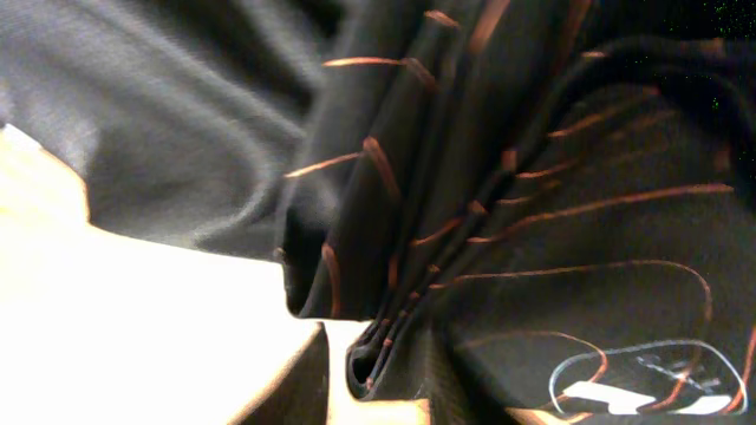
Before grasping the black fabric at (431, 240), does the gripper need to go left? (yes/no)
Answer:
No.
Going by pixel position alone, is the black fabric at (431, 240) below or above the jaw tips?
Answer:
The black fabric at (431, 240) appears above the jaw tips in the camera image.
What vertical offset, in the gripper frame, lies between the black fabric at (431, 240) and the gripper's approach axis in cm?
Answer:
3.1 cm up in the tool frame.
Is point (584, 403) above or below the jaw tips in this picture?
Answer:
In the picture, point (584, 403) is below the jaw tips.
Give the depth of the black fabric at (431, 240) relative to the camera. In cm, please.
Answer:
Maybe 8.2 cm.
